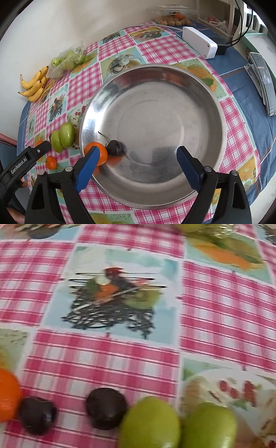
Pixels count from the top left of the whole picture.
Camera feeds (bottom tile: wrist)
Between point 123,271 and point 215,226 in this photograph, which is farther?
point 215,226

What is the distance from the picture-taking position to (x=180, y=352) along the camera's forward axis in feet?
0.711

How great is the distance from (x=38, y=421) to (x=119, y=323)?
11.1 cm

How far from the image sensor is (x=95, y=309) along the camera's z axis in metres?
0.233

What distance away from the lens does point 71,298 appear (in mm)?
238

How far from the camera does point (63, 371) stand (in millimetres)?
194

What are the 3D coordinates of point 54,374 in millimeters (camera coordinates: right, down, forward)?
(-65, 29, 192)

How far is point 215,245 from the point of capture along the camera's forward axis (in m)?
0.322

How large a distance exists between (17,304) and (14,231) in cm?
14.4

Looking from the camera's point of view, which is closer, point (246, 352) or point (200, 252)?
point (246, 352)

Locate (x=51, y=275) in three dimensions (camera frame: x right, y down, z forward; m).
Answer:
(-0.088, -0.067, 0.253)

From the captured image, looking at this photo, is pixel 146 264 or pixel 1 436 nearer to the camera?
pixel 1 436

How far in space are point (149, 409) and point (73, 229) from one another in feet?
0.830

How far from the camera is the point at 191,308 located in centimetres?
24.9

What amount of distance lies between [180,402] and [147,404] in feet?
0.151

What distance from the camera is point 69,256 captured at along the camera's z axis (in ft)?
0.891

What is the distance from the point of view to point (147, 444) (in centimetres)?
14.1
